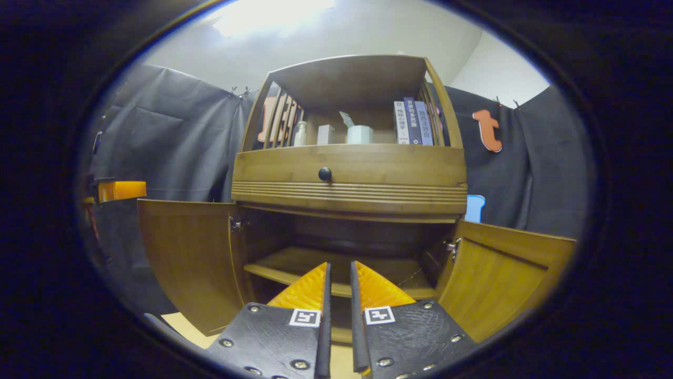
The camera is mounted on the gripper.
Q1. What depth does the camera see the spot at pixel 295,309 at? I need it in cm. Leave out the unit.
A1. 7

Q2. What depth does the camera see the spot at pixel 477,139 at? I need it in cm. Leave out the unit.
A2. 64

Q3. What depth does the camera see the spot at pixel 310,305 at? I need it in cm. Leave out the unit.
A3. 8

